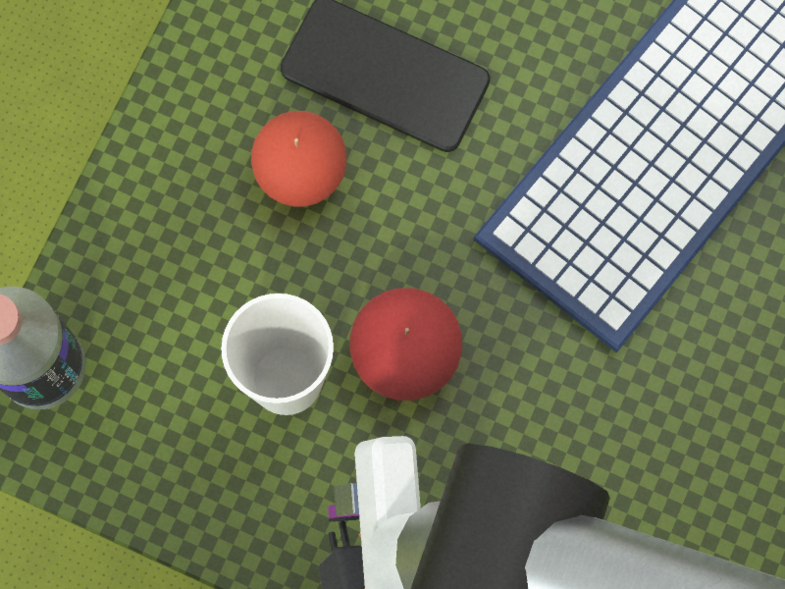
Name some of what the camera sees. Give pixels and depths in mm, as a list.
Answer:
- plug (342, 563): 1070 mm
- phone (386, 74): 1263 mm

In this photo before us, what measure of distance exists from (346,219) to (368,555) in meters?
0.326

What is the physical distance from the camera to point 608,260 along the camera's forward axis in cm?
122.5

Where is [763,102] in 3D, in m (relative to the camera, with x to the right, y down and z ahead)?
(0.269, -0.139, 1.251)

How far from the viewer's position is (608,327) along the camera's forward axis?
121.4cm

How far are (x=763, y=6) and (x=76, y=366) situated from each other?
0.561 metres

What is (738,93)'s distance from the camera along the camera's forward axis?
49.29 inches

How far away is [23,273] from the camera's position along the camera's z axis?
2.074m

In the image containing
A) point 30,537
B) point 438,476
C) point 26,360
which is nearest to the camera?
point 26,360

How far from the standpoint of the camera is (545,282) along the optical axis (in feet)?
4.006

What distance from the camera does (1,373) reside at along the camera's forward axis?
110.3 cm

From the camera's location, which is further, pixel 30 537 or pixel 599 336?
pixel 30 537

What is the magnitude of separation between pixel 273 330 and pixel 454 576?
0.358 m

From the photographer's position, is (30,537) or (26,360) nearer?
(26,360)

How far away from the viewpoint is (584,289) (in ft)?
4.003

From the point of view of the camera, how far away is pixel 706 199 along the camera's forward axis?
1.233 meters

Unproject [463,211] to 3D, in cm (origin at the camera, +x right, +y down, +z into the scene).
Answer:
(5.1, -6.0, 124.8)

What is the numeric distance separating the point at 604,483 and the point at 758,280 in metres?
0.185
